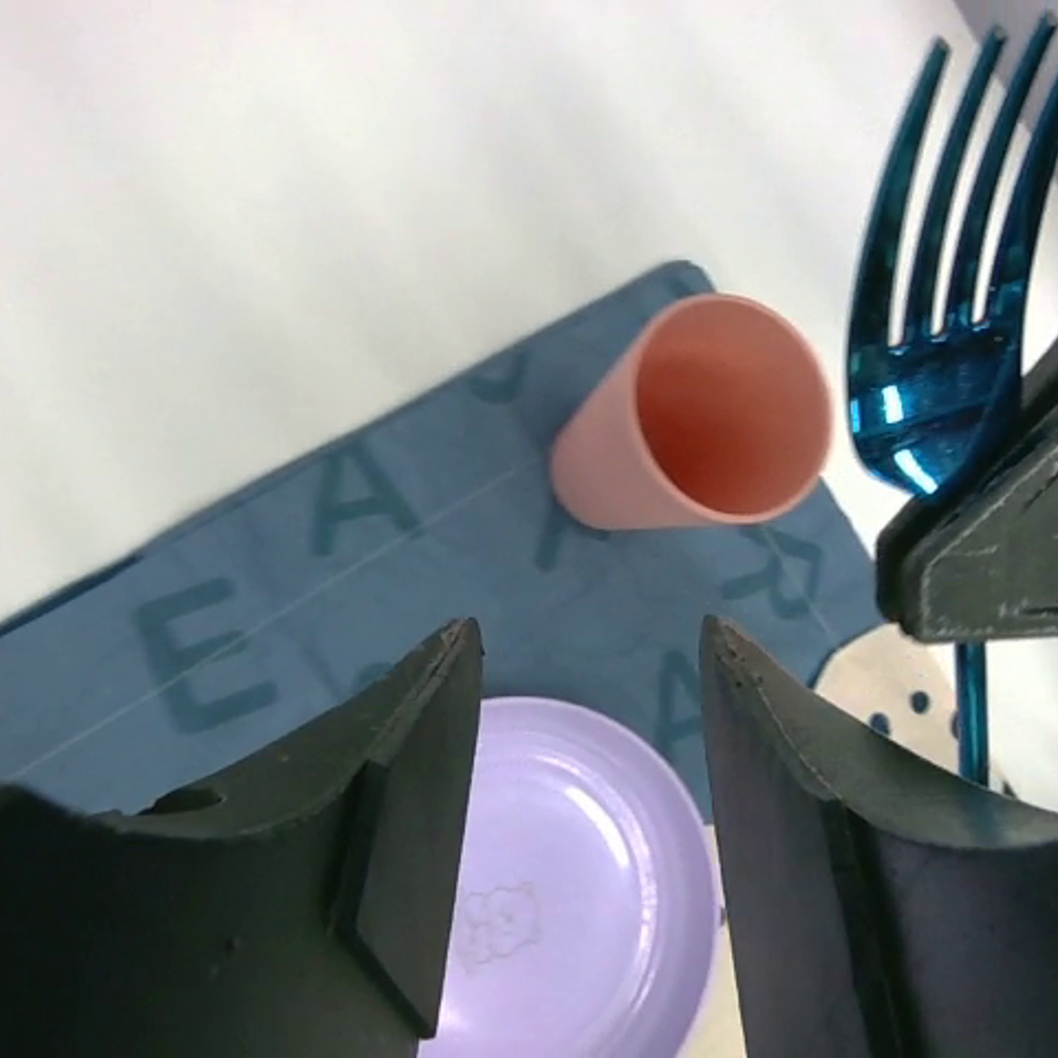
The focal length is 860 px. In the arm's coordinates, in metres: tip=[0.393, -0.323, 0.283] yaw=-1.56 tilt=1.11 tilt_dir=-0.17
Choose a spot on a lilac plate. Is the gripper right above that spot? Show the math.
Lilac plate: pixel (583, 942)
Spot straight below the gripper: (398, 682)
Gap right in the image ≈ 0.090 m
Gap up in the image ≈ -0.118 m
Image right, in the arm's axes = (cos(yaw), sin(yaw)) = (cos(-1.56), sin(-1.56)) = (0.011, -1.000)
Image up, in the arm's axes = (-sin(yaw), cos(yaw)) = (1.000, 0.011)
Move = gap right × image right + gap up × image up = 0.090 × (0.011, -1.000) + (-0.118) × (1.000, 0.011) = (-0.117, -0.091) m
New position = tip + move = (0.393, -0.323) + (-0.117, -0.091) = (0.276, -0.414) m
Distance to move = √((-0.117)² + (-0.091)²) = 0.148 m
Lined up (within 0.02 m)? 0.148 ≥ 0.02, so no
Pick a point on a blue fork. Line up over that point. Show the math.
Blue fork: pixel (931, 391)
Spot straight below the gripper: (398, 682)
Gap right in the image ≈ 0.027 m
Gap up in the image ≈ 0.028 m
Image right, in the arm's axes = (cos(yaw), sin(yaw)) = (cos(-1.56), sin(-1.56)) = (0.011, -1.000)
Image up, in the arm's axes = (-sin(yaw), cos(yaw)) = (1.000, 0.011)
Move = gap right × image right + gap up × image up = 0.027 × (0.011, -1.000) + 0.028 × (1.000, 0.011) = (0.028, -0.027) m
New position = tip + move = (0.393, -0.323) + (0.028, -0.027) = (0.421, -0.350) m
Distance to move = √(0.028² + (-0.027)²) = 0.039 m
Lined up before the move (within 0.02 m)? 0.039 ≥ 0.02, so no
